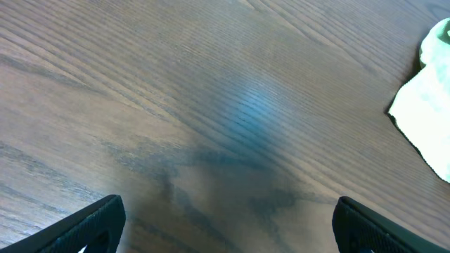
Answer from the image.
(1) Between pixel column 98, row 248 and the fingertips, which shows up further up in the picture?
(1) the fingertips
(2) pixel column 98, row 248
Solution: 1
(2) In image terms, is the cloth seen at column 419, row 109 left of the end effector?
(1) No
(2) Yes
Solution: 1
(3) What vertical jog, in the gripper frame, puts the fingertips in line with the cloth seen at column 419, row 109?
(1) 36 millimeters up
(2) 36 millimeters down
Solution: 2
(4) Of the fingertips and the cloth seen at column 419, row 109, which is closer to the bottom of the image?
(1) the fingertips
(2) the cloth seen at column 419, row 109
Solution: 1
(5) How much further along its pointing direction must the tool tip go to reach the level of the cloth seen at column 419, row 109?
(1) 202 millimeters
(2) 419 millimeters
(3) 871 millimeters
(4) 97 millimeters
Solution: 1
